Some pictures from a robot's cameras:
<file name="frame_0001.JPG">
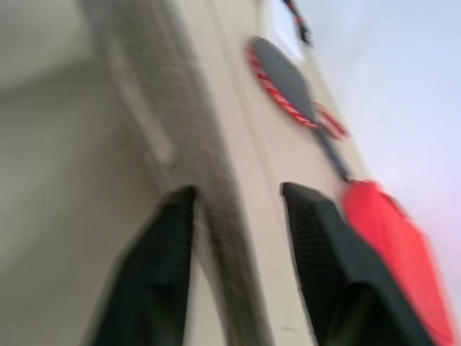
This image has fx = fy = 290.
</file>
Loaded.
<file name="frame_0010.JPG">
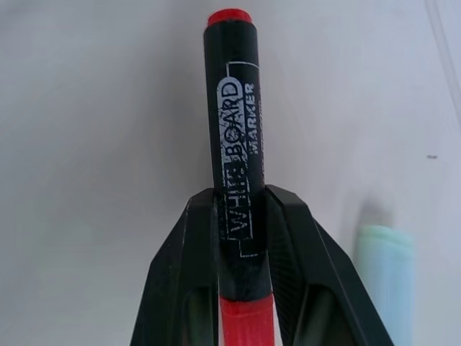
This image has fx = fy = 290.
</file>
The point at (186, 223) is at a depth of 7.0 cm.
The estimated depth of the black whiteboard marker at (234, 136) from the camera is 8.5 cm.
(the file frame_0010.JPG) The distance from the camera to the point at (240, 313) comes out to 9.1 cm.
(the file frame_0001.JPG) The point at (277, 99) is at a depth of 38.7 cm.
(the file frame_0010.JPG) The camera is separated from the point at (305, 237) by 6.6 cm.
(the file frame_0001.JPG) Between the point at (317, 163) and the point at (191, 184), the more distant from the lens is the point at (317, 163).
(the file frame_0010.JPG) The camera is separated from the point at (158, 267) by 6.3 cm.
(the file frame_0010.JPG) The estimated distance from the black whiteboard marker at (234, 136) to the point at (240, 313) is 5.6 cm.
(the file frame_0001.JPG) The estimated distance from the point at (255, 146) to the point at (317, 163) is 14.3 cm.
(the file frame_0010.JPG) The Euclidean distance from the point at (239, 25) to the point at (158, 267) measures 7.0 cm.
